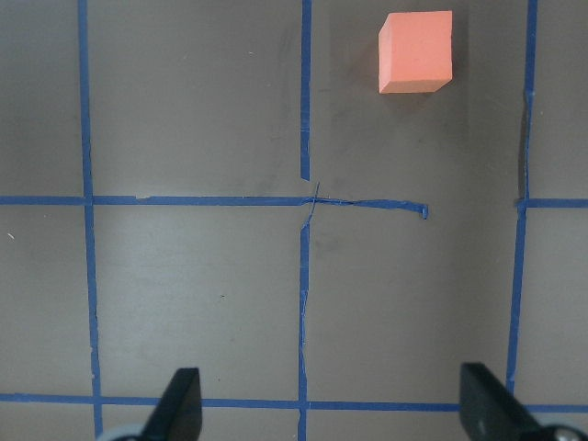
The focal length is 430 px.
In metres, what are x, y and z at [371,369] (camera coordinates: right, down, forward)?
(0.088, 0.170, 0.491)

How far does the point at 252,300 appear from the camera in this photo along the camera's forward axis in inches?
19.14

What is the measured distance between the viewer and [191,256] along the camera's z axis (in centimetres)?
48.2

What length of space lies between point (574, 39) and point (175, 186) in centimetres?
45.1

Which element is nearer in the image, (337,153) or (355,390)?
(337,153)

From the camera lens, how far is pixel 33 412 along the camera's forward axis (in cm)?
51.3

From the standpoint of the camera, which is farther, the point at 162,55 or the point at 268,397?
the point at 268,397

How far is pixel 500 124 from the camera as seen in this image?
454 mm

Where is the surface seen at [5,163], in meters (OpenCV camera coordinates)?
(-0.324, -0.065, 0.476)

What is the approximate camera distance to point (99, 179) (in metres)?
0.47

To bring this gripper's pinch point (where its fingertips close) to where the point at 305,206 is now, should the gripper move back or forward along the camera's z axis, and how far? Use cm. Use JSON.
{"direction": "forward", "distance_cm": 31.1}

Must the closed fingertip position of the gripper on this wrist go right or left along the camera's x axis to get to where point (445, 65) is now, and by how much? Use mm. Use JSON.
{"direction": "right", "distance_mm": 126}

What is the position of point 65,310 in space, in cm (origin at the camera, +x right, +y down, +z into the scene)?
(-26.7, 10.2, 49.5)

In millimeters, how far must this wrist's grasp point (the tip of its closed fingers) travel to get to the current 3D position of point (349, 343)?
341

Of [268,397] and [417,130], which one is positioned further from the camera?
[268,397]

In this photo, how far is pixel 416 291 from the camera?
47.8 centimetres

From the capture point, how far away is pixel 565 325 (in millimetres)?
477

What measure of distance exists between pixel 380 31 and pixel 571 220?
0.948 feet

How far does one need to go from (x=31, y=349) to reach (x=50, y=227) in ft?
0.49

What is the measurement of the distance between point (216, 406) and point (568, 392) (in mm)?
407

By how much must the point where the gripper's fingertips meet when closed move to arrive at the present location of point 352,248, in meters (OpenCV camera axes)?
(0.051, -0.028, 0.315)

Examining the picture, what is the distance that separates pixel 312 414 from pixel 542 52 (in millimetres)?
472

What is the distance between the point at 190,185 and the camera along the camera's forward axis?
473 millimetres

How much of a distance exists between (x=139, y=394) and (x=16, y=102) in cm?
36.0

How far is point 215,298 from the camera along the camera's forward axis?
19.19 inches
